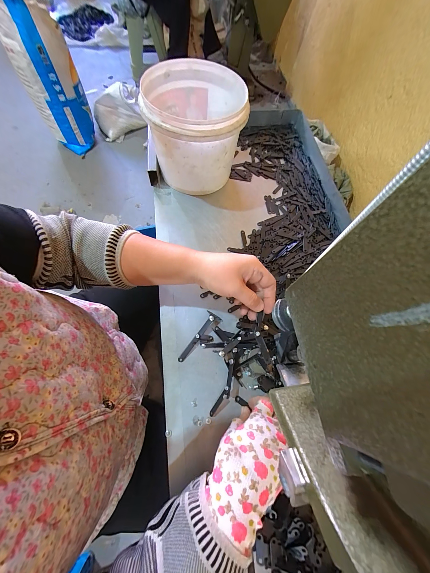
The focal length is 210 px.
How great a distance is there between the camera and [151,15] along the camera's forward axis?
5.350ft

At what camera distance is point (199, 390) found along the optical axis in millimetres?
323

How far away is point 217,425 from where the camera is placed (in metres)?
0.309

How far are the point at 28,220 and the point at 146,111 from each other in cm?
25.2

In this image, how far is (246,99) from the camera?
1.194ft

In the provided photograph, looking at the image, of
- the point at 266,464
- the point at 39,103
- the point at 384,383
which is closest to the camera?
the point at 384,383

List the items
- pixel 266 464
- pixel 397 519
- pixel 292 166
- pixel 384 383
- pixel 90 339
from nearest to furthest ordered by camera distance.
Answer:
pixel 384 383 < pixel 397 519 < pixel 266 464 < pixel 90 339 < pixel 292 166

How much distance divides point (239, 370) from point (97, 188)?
5.859 feet

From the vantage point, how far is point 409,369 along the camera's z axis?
0.061 meters

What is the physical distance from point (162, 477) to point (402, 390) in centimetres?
53.8

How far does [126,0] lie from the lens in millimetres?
1596

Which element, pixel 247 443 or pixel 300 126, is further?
pixel 300 126

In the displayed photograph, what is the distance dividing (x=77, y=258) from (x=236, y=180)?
15.07 inches

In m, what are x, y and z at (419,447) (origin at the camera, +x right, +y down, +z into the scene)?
(0.059, 0.046, 0.061)

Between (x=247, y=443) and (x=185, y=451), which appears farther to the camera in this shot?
(x=185, y=451)

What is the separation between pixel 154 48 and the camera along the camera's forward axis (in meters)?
1.823

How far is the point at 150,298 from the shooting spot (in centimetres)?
54.3

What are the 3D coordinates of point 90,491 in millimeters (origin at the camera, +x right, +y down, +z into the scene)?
(-127, 211, 216)

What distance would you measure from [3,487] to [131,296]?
40.1cm

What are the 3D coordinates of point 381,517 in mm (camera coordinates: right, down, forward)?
(79, 109, 99)

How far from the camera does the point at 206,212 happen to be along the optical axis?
1.478 feet

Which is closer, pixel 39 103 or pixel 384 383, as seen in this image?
pixel 384 383

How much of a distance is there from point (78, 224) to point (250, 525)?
0.396 meters
